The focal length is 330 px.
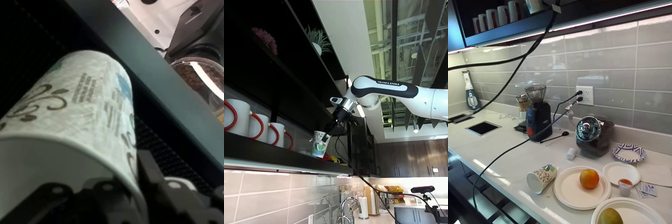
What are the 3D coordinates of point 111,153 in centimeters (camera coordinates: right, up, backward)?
(0.0, -1.7, -13.4)

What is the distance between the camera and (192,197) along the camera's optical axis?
12.2cm

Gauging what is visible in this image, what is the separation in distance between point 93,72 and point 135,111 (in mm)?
72

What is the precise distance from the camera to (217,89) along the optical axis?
0.64m

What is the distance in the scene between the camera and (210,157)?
0.27m

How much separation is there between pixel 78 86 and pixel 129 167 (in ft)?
0.17

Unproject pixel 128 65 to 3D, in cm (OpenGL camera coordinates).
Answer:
(1.1, 3.2, -23.5)

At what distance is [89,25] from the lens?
0.726 ft

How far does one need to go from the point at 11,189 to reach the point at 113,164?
0.08m

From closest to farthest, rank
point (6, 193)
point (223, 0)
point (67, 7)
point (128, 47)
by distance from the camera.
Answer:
point (6, 193)
point (67, 7)
point (128, 47)
point (223, 0)

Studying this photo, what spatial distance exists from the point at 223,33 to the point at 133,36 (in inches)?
19.82

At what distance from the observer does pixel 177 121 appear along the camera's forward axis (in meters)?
0.25

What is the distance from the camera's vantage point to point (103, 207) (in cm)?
10.8

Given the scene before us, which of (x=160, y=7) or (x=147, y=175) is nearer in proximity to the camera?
(x=147, y=175)

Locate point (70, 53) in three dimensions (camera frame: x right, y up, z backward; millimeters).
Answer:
(-29, 40, -230)

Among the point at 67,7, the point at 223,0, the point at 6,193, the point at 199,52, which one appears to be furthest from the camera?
the point at 223,0

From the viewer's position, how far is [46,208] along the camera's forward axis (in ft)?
0.35

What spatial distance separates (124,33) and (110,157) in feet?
0.45

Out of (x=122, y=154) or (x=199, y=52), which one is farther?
(x=199, y=52)

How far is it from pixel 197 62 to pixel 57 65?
45.3 centimetres

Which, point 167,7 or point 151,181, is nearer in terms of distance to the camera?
point 151,181

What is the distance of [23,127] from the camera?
13.1cm

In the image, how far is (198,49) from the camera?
0.70 meters
